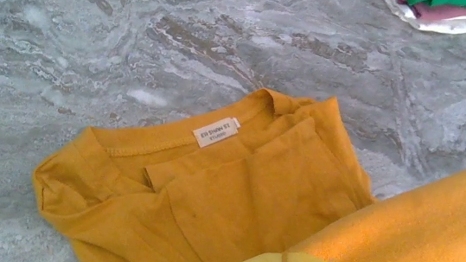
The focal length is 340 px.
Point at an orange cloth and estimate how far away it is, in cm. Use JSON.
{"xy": [156, 210], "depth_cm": 24.9}
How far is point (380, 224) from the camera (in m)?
0.136
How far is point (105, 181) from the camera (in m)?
0.244
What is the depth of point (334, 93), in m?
0.407
